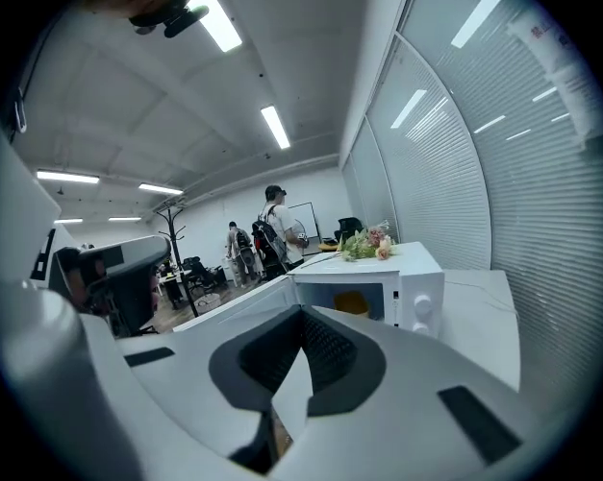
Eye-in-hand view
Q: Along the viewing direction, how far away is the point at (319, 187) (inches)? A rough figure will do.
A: 168 in
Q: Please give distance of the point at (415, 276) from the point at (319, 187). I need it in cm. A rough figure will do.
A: 435 cm
